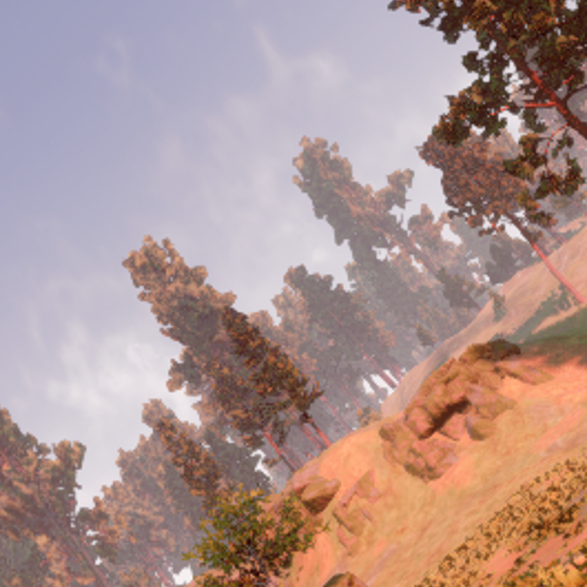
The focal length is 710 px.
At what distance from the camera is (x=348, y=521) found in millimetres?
51511

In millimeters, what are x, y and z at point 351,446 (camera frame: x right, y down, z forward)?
(4475, 12703, 56884)

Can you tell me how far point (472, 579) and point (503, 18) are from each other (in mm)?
33099

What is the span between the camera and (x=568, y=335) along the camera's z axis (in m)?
54.5

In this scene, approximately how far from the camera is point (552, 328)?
70519 millimetres

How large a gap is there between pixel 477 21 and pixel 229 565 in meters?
33.5

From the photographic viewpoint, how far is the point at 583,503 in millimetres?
27880

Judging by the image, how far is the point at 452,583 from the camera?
105ft

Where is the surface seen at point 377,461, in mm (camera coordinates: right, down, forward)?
(6265, 13201, 53817)

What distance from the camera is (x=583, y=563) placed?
11226 mm

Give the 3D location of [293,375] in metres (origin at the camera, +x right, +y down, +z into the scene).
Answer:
(-0.23, 7.90, 64.74)

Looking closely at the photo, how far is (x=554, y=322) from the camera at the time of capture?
244ft

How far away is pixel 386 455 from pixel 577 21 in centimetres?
3020

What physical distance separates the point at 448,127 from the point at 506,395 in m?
18.6

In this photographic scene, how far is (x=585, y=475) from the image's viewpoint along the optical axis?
31.2 m

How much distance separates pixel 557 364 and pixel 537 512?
2085 cm

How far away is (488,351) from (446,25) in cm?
2236

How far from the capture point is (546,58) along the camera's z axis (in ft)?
146
